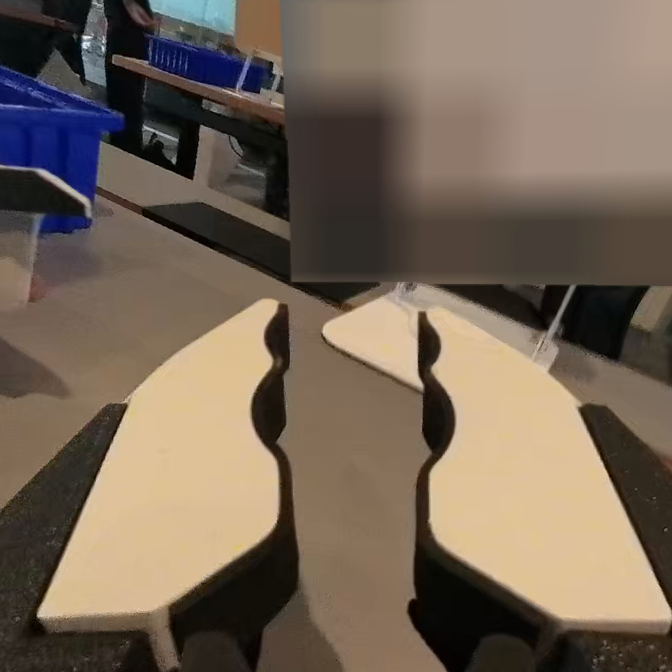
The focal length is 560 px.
[request] How far is pixel (183,122) from me, looking through this camera? [inches] Reply in plain English.
[reply] Looking through the camera, pixel (183,122) is about 99.5 in away.
[request] Measure pixel (160,102) to the person at pixel (125,11), straight line. [inches] Reply in plain English.
[reply] In the real scene, pixel (160,102) and the person at pixel (125,11) are separated by 49.9 in, point to point.
[request] What's the spatial distance between pixel (82,630) and pixel (183,122)? [inches] Reply in plain English.
[reply] A straight line from pixel (82,630) to pixel (183,122) would be 107.5 in long.
[request] Looking from the camera, how much further away is pixel (160,102) than pixel (82,630)? [inches] Reply in plain English.
[reply] The extra depth of pixel (160,102) over pixel (82,630) is 83.8 in.
[request] Between pixel (39,544) and pixel (236,491), how far is it? [inches] Reply in plain English.
[reply] The distance separating pixel (236,491) and pixel (39,544) is roughly 1.0 in.
[request] What's the distance from my viewpoint to the person at pixel (125,11)? [inches] Reply in plain English.
[reply] From the lens, the person at pixel (125,11) is about 119.9 in away.
[request] How far does pixel (236,491) lie from the point of view of this shot? [inches] Reply in plain English.
[reply] The z-distance from the camera to pixel (236,491) is 3.0 in.
[request] Next, the distance between pixel (605,462) and pixel (52,469). [inches] Reply in plain English.
[reply] The distance from pixel (605,462) to pixel (52,469) is 3.2 in.
